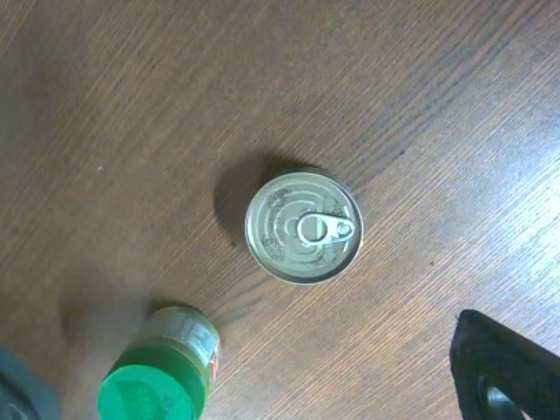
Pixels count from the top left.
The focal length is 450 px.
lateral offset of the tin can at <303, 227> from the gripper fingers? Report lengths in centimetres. right: 5.0
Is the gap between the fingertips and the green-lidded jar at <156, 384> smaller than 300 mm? yep
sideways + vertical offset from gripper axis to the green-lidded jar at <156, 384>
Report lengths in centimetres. left: 4.3, down: 16.2
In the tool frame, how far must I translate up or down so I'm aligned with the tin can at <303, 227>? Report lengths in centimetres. down: 8.4
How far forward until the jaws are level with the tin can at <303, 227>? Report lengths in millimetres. 178
